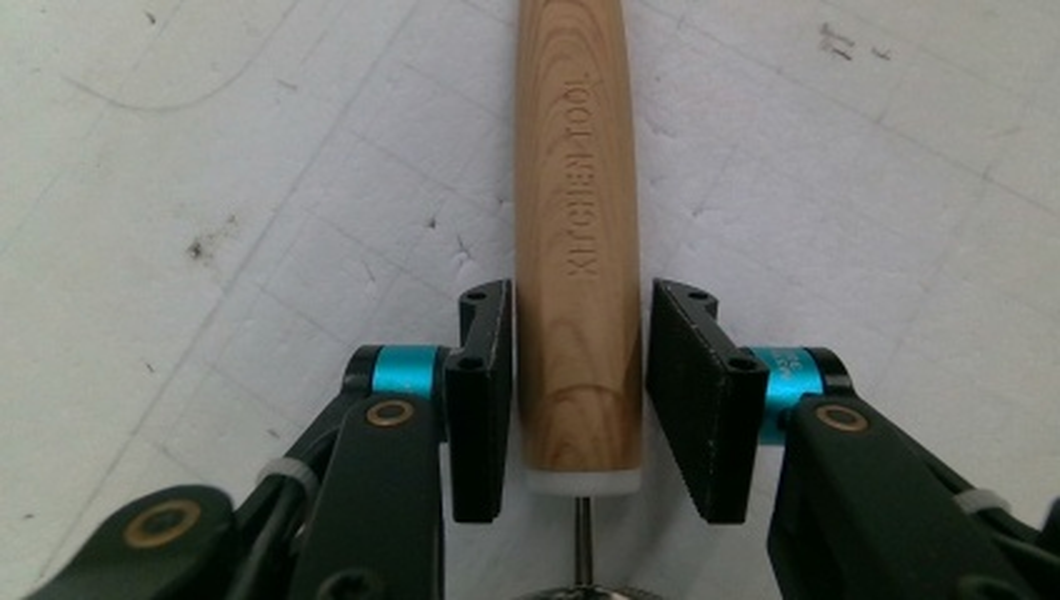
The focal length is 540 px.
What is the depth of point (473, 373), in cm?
6.7
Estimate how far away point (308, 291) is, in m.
0.111
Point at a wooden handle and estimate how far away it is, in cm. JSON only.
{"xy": [576, 178], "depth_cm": 9.2}
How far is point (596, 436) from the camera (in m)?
0.079
